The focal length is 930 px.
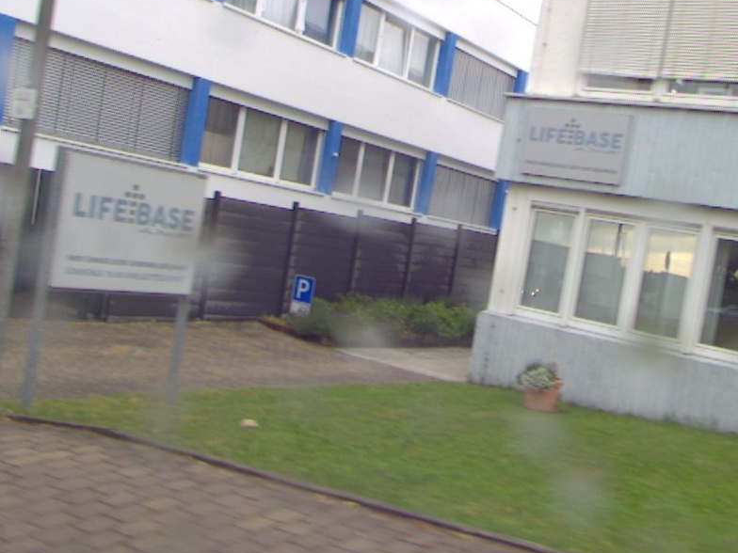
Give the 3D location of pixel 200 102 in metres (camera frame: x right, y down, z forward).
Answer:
(-3.35, -3.34, 18.80)

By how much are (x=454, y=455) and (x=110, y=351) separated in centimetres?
498

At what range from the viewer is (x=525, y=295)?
1346 centimetres

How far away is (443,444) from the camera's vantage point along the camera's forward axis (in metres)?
8.03

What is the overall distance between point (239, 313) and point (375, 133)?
9.54 m

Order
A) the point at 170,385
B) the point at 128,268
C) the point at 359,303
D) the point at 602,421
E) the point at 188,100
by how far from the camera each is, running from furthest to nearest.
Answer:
the point at 188,100
the point at 359,303
the point at 602,421
the point at 170,385
the point at 128,268

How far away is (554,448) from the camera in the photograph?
330 inches

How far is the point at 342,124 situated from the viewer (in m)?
22.4

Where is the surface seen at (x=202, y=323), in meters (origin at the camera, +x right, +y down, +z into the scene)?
(-2.55, 0.70, 14.47)

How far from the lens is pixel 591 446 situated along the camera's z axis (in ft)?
28.6

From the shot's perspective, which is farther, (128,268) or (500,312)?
(500,312)

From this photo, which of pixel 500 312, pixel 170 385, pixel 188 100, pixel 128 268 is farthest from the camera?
pixel 188 100

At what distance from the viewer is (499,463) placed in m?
7.60

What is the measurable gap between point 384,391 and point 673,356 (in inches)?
151

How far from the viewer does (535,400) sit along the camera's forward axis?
38.2ft

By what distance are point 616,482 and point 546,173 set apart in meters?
6.29

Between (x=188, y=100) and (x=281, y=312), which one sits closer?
(x=281, y=312)

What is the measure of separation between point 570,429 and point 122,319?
698 cm

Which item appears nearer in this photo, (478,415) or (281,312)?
(478,415)

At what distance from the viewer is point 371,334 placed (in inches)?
617

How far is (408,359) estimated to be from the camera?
599 inches

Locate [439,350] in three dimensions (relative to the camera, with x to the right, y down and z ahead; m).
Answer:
(1.32, 1.32, 17.13)

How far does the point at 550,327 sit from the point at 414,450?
18.4 ft
